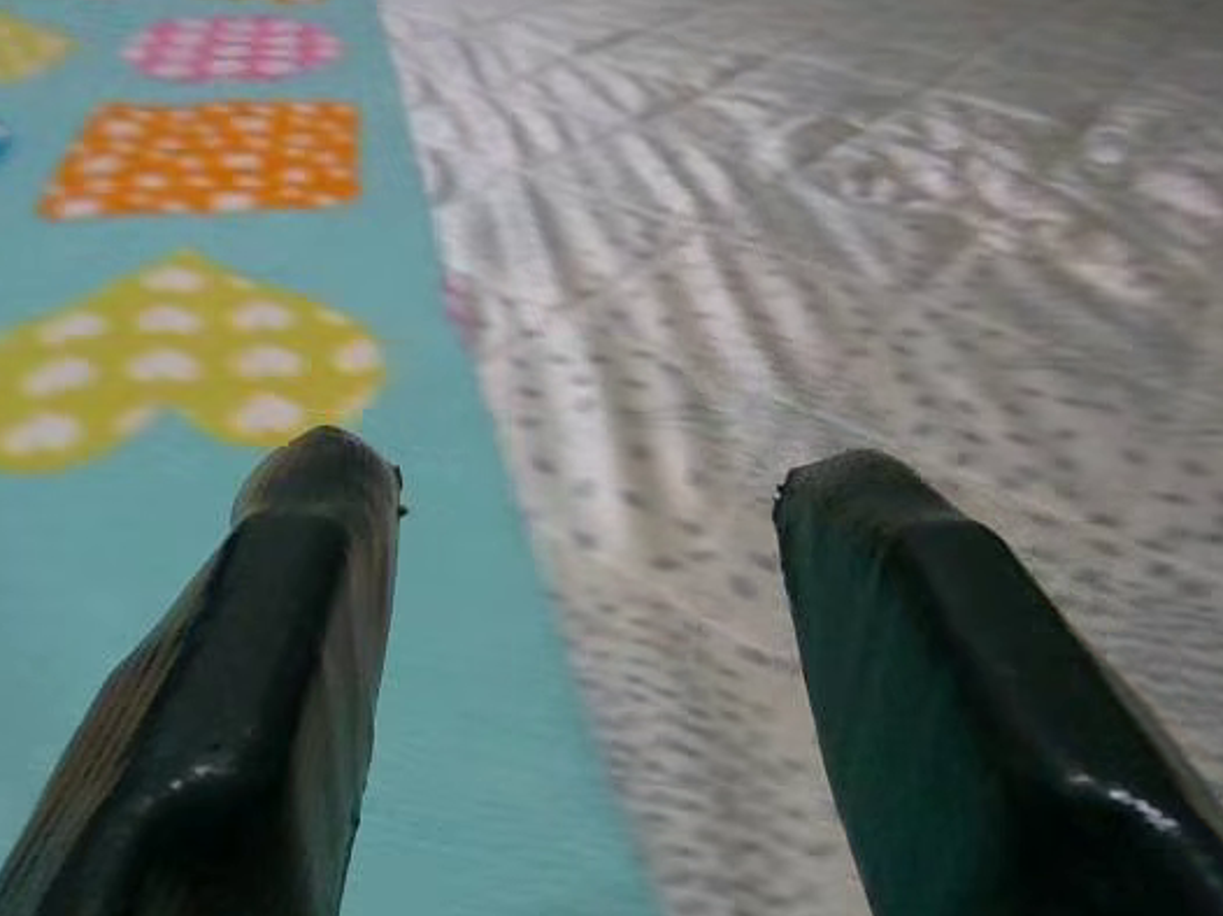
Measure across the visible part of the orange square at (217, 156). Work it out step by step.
Real size ≈ 13.4 cm
Endpoints: (61, 163), (356, 151)
Apparent size = √((356 − 61)² + (163 − 151)²) = 295 px
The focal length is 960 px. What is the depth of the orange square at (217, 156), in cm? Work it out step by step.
Distance = focal length × real size ÷ apparent size = 960 × 13.4 ÷ 295 = 43.6 cm
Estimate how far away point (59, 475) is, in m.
0.26
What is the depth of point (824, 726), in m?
0.09
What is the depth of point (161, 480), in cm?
26.2
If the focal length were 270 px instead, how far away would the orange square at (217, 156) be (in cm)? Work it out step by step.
Distance = focal length × real size ÷ apparent size = 270 × 13.4 ÷ 295 = 12.3 cm
